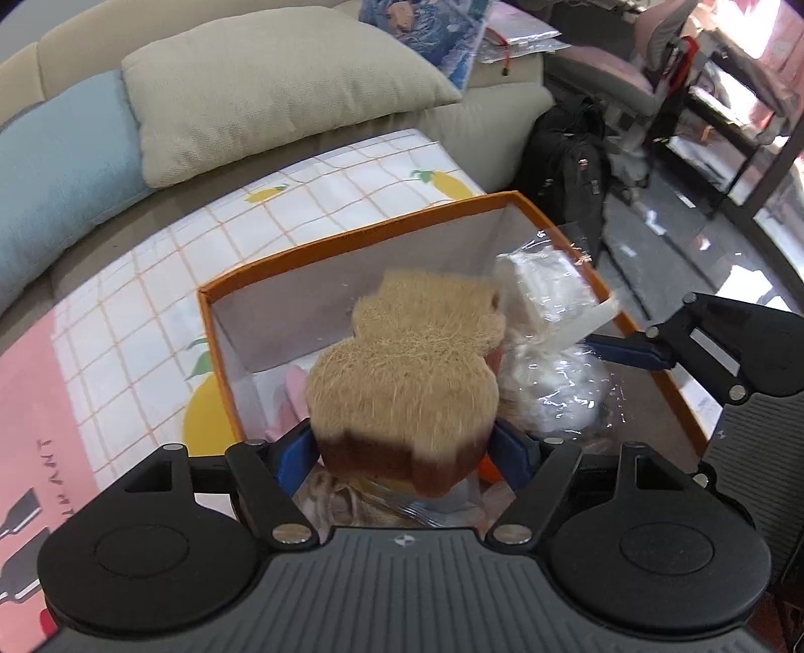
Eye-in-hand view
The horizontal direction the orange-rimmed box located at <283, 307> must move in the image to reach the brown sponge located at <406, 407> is right.
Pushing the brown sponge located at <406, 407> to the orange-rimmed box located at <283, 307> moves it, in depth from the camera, farther
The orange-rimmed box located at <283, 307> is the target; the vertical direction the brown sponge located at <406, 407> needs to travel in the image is up.
